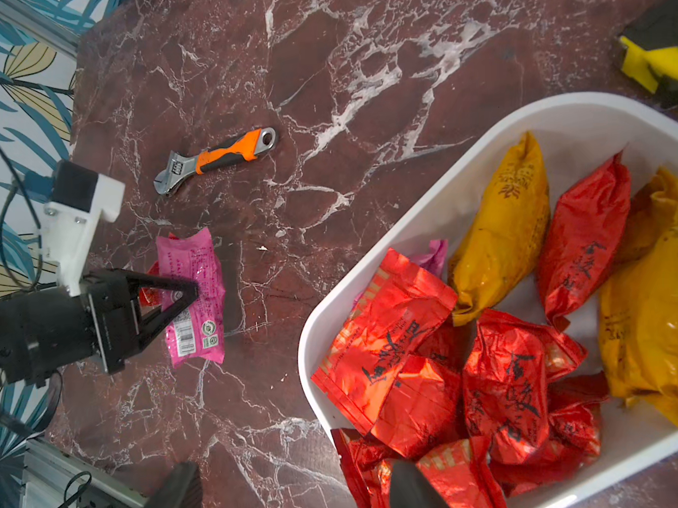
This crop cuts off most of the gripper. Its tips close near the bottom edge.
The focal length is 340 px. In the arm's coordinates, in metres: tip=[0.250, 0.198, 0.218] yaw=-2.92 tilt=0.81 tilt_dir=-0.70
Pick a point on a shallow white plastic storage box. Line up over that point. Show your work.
Shallow white plastic storage box: at (578, 102)
Where the gripper would land: (411, 408)
Offset right in the picture ~ 0.092 m
Offset up in the picture ~ 0.153 m
Picture right, in the arm's axes = (cos(yaw), sin(yaw)) = (cos(-2.92), sin(-2.92)) = (-0.976, -0.220)
Picture up, in the arm's axes = (-sin(yaw), cos(yaw)) = (0.220, -0.976)
Move = offset right * picture right + offset up * picture up = 0.092 * (-0.976, -0.220) + 0.153 * (0.220, -0.976) = (-0.056, -0.170) m
New position = tip + move = (0.250, 0.198) + (-0.056, -0.170) = (0.194, 0.028) m
Distance to move = sqrt((-0.056)**2 + (-0.170)**2) = 0.179 m
Lined up already (within 0.02 m)? 0.179 >= 0.02, so no
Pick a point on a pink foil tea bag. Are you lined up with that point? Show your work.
Pink foil tea bag: at (198, 332)
Where the gripper would land: (411, 408)
Offset right in the picture ~ -0.226 m
Offset up in the picture ~ 0.044 m
Picture right, in the arm's axes = (cos(yaw), sin(yaw)) = (cos(-2.92), sin(-2.92)) = (-0.976, -0.220)
Picture up, in the arm's axes = (-sin(yaw), cos(yaw)) = (0.220, -0.976)
Move = offset right * picture right + offset up * picture up = -0.226 * (-0.976, -0.220) + 0.044 * (0.220, -0.976) = (0.230, 0.007) m
New position = tip + move = (0.250, 0.198) + (0.230, 0.007) = (0.480, 0.205) m
Distance to move = sqrt(0.230**2 + 0.007**2) = 0.230 m
Lined up (within 0.02 m)? 0.230 >= 0.02, so no
